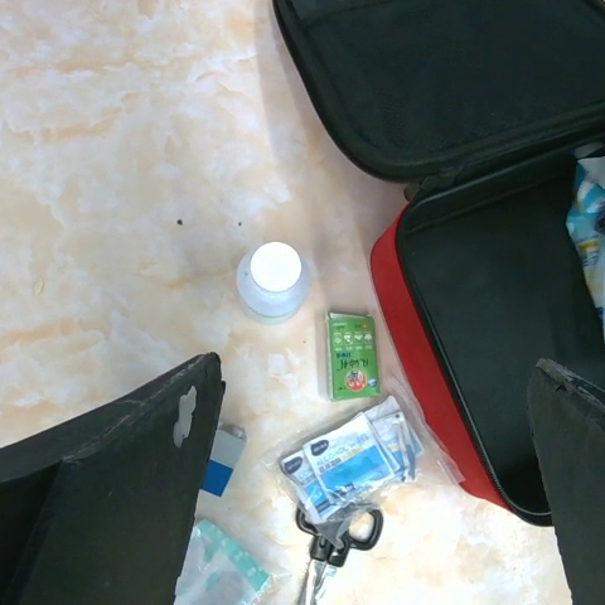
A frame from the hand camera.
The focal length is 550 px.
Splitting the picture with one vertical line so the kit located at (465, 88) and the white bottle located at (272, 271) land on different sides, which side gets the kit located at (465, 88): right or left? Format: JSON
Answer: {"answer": "right"}
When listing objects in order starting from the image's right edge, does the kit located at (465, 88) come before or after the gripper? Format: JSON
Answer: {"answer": "before"}
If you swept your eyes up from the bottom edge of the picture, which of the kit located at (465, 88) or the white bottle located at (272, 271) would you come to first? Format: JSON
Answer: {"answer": "the white bottle"}
